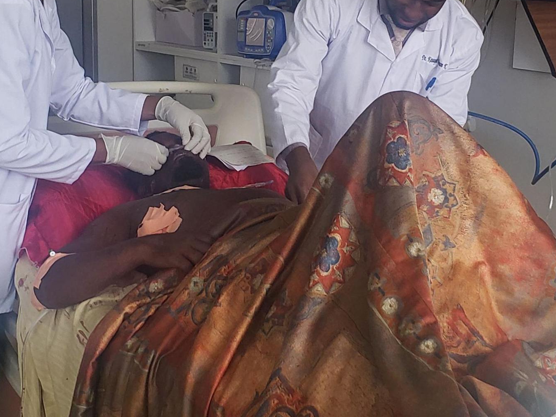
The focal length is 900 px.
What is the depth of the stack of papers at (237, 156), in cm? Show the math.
Opposite edges: (208, 153), (273, 162)
Real size ~ 16.3 cm
Size in the image = sqrt((273 - 208)**2 + (162 - 153)**2) = 66 px
Distance = focal length * real size / size in the image = 900 * 16.3 / 66 = 222.3 cm
